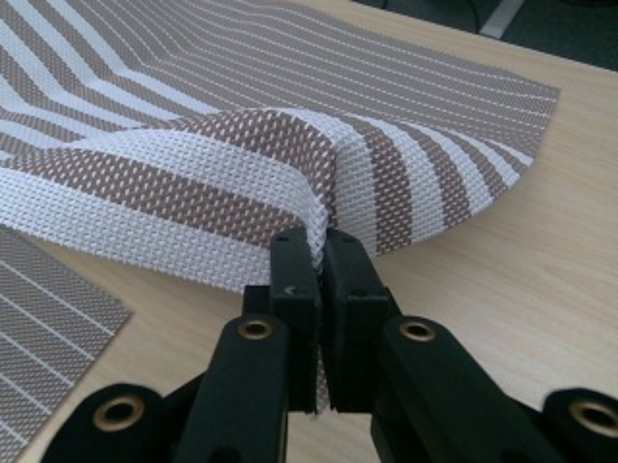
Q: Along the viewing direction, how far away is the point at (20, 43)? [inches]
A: 9.9 in
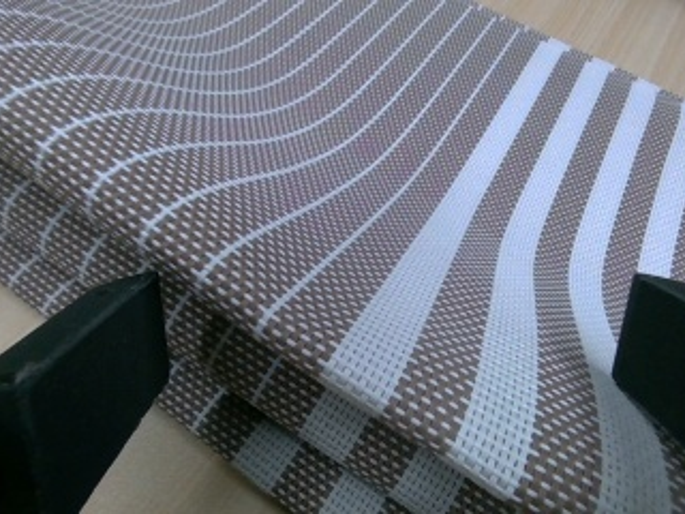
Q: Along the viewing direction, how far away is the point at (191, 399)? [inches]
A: 4.4 in
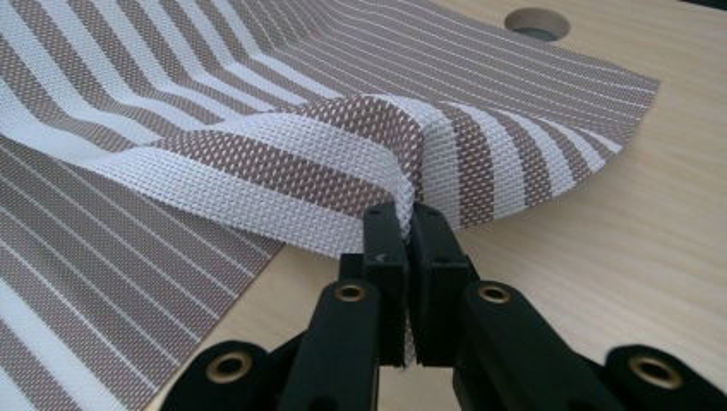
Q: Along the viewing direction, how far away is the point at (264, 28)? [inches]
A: 11.5 in
